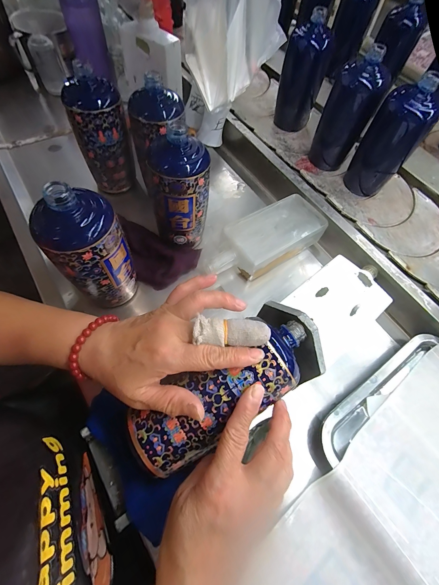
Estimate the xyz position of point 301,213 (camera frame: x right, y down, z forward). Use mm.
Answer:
(144, -138, 462)

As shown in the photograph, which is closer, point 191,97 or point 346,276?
point 346,276

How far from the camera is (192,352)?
8.62 inches

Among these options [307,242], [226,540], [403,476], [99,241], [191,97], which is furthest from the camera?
[191,97]

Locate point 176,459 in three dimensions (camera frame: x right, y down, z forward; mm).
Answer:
(-37, 144, 234)

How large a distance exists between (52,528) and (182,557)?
0.340 feet

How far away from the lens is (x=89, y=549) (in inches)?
10.33

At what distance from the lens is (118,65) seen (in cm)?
59.6

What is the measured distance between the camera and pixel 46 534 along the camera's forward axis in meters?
0.196

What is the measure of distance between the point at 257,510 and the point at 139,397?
0.121 meters

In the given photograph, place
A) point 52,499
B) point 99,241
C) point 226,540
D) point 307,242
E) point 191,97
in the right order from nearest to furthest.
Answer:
point 226,540 → point 52,499 → point 99,241 → point 307,242 → point 191,97

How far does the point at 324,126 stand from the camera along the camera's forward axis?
0.501 meters

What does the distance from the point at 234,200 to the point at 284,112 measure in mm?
254

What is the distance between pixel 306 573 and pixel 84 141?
2.013ft

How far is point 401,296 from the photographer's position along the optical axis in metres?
0.437

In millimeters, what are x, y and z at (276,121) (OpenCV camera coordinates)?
(130, -395, 601)

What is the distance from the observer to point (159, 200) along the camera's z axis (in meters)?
0.354

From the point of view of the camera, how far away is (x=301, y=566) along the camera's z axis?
11.13 inches

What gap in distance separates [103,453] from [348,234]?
1.541 ft

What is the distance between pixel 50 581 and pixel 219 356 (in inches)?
7.52

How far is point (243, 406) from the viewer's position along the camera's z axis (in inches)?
8.69

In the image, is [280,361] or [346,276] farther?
[346,276]

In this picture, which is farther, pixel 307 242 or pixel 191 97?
pixel 191 97
